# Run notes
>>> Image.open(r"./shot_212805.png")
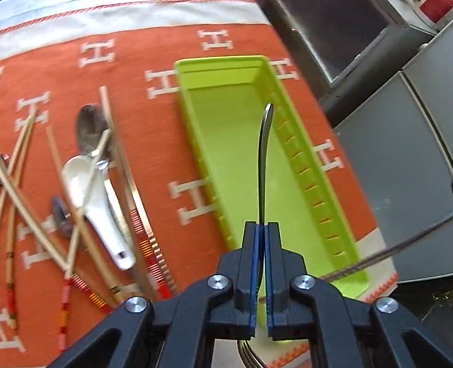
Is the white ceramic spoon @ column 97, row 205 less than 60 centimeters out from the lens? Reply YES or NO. YES.
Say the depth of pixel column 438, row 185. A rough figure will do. 50 centimeters.
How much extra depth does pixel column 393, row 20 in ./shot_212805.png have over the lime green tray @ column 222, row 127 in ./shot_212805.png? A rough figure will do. 16 centimeters.
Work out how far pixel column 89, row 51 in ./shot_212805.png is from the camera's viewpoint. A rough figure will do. 29 centimeters.
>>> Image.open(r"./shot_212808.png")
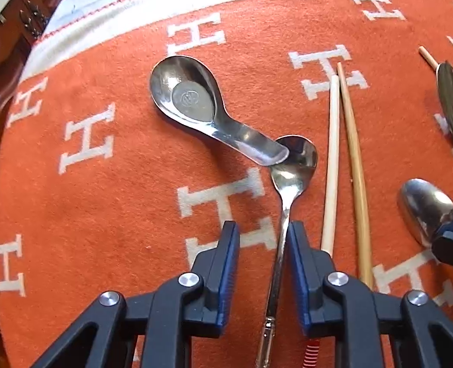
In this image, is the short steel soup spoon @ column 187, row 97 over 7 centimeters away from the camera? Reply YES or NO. YES.
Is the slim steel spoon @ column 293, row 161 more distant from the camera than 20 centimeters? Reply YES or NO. NO.
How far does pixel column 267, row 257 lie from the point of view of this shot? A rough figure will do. 13 centimeters.
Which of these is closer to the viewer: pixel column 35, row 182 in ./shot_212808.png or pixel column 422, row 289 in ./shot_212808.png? Pixel column 422, row 289 in ./shot_212808.png.
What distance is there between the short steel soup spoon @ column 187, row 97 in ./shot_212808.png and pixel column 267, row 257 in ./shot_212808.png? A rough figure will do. 11 centimeters.
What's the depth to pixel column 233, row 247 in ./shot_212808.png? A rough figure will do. 11 centimeters.
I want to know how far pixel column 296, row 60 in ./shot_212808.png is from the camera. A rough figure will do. 17 centimeters.
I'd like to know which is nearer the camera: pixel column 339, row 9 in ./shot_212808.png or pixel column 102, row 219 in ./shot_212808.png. Pixel column 102, row 219 in ./shot_212808.png.
